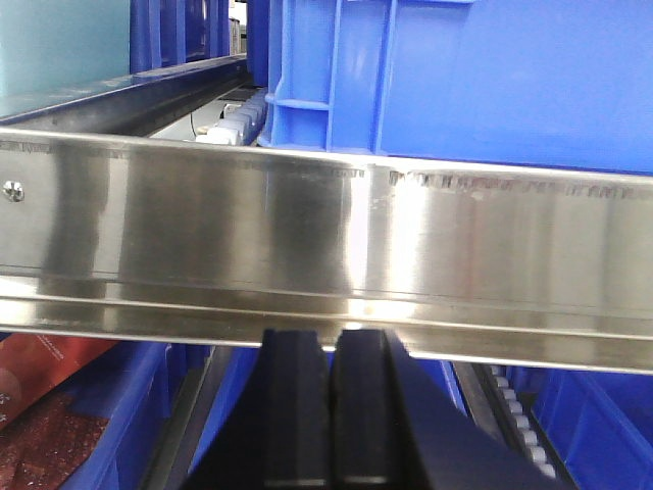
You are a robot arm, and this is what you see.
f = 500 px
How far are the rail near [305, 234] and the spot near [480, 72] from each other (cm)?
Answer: 12.9 centimeters
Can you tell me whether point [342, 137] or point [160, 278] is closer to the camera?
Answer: Point [160, 278]
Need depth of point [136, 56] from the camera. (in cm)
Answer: 53.3 centimeters
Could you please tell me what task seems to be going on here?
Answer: The gripper seems to be positioned at a storage rack, perhaps to handle bins or their contents.
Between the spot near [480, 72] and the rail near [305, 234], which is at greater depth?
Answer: The spot near [480, 72]
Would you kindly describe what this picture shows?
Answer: A close view of a scuffed metal rail with blue plastic bins above and below it, and dark gripper fingers at the bottom edge.
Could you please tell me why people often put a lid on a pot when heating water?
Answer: A lid keeps the heat in, so the water boils sooner.
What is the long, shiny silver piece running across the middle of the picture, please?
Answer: A metal rail
